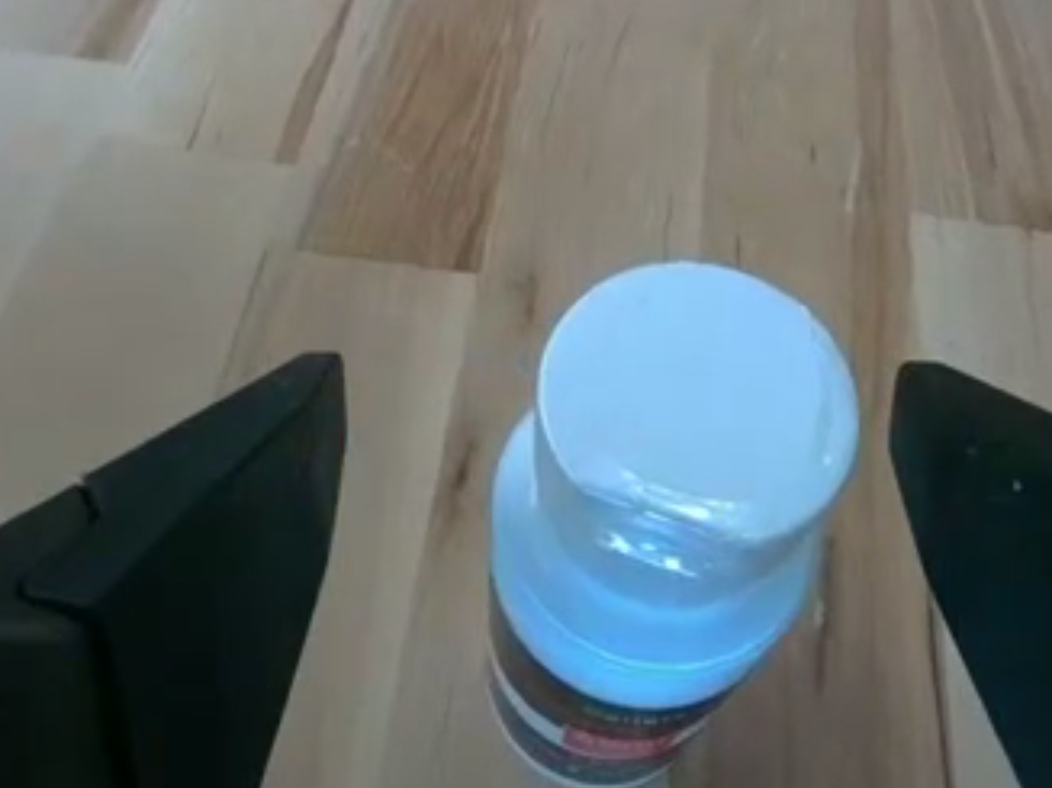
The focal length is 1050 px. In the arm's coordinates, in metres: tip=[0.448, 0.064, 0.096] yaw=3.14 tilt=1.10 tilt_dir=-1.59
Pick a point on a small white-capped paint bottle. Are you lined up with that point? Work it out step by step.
Small white-capped paint bottle: pixel (677, 455)
Going straight down, the gripper lands at: (627, 424)
Error right in the picture ≈ 0.001 m
Error up in the picture ≈ -0.016 m
Picture right, in the arm's axes = (cos(yaw), sin(yaw)) = (cos(3.14), sin(3.14)) = (-1.000, 0.002)
Picture up, in the arm's axes = (-sin(yaw), cos(yaw)) = (-0.002, -1.000)
Move = error right · picture right + error up · picture up = 0.001 · (-1.000, 0.002) + (-0.016) · (-0.002, -1.000) = (-0.001, 0.016) m
New position = tip + move = (0.448, 0.064) + (-0.001, 0.016) = (0.447, 0.080) m
Length of the move = √((-0.001)² + 0.016²) = 0.016 m
Lined up (within 0.02 m)? 0.016 < 0.02, so yes
